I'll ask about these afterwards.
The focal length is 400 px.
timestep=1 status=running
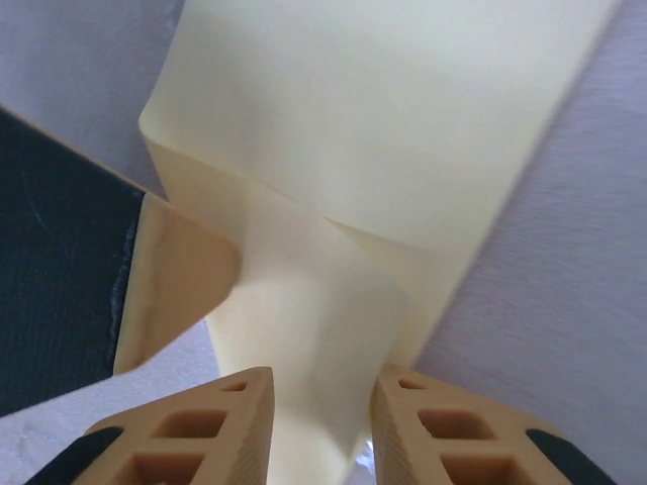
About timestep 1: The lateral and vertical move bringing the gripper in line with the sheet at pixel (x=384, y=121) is 14 mm to the right and 56 mm up.
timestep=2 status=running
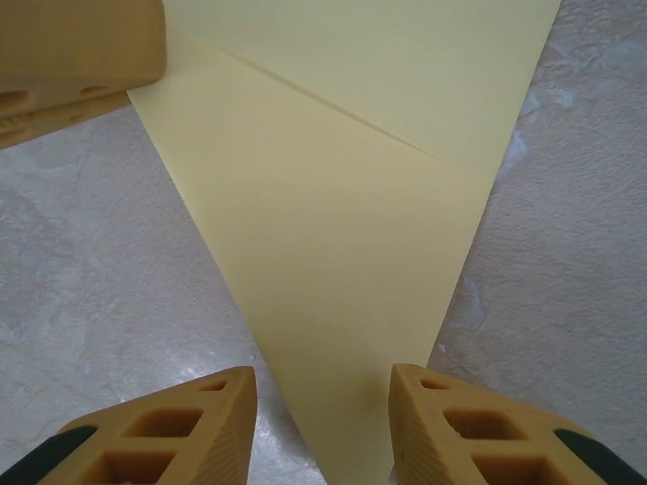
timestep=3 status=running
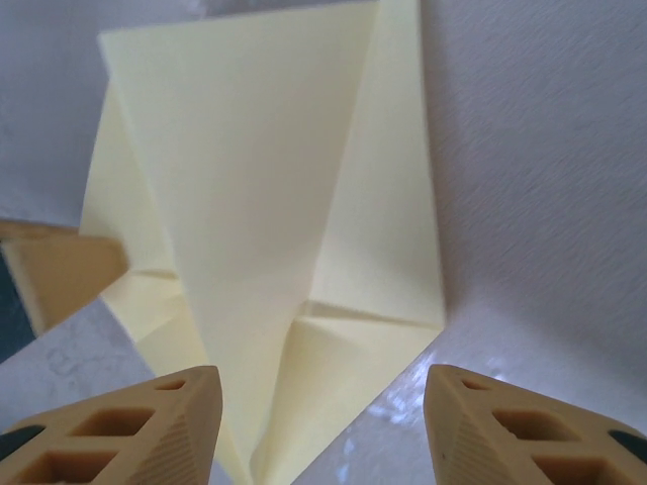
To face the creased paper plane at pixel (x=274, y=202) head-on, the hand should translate 18 mm to the left and 20 mm up.
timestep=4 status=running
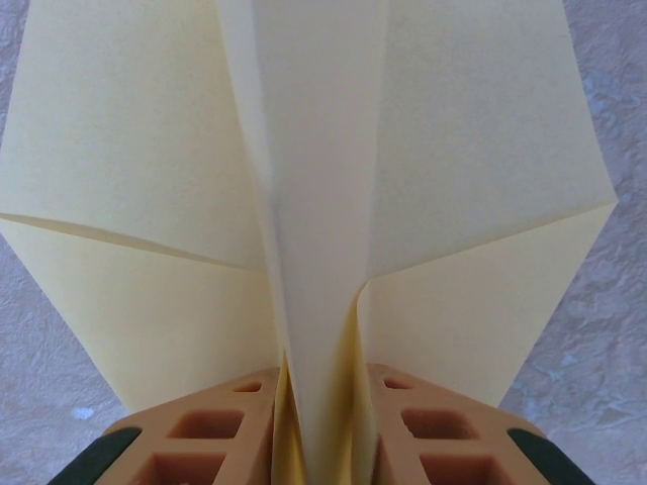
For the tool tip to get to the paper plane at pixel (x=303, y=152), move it 5 mm to the left, 51 mm up and 17 mm forward.
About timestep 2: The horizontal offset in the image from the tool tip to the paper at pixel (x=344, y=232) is 5 mm to the right.
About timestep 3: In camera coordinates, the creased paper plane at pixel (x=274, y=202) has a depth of 143 mm.
